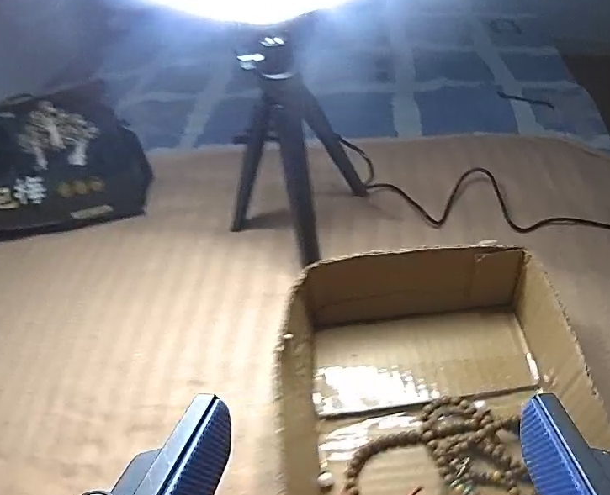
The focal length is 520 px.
[request] Need depth of the shallow cardboard box near (412,265) from the camera.
(A) 24.8 in
(B) 7.5 in
(C) 13.6 in
(D) 45.0 in
[reply] C
[request] Report the depth value at the black tripod near (293,154).
(A) 15.0 in
(B) 23.5 in
[reply] A
[request] What is the depth value of the spot at (62,195)?
(A) 28.3 in
(B) 19.6 in
[reply] B
[request] How much more distant than the black printed bag near (44,164) is the spot at (328,33)?
(A) 14.9 in
(B) 29.4 in
[reply] A
